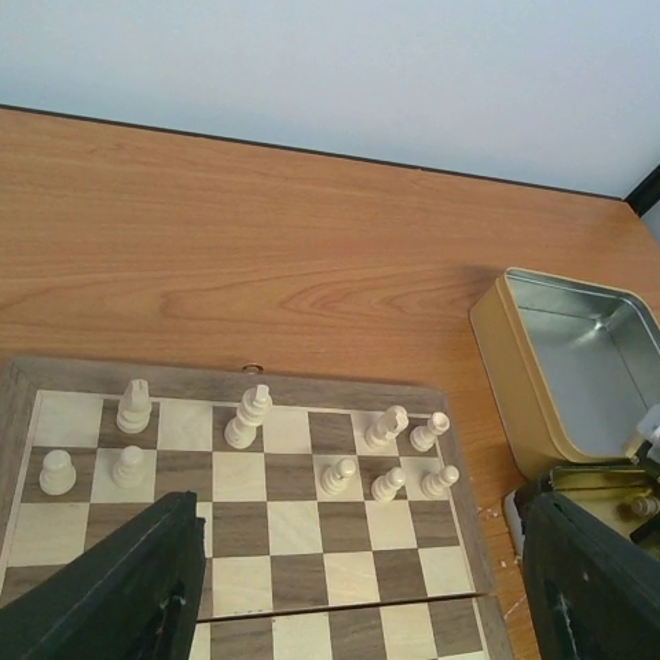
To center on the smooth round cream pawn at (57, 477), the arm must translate left.
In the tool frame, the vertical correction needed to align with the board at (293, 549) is 16.2 centimetres down.
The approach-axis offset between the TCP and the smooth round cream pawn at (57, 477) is 13.0 centimetres.
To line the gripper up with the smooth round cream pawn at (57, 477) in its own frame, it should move 14.8 centimetres left and 10.0 centimetres down.
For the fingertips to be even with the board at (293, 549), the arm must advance 14.7 centimetres.
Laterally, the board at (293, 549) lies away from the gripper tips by 3.8 centimetres left.
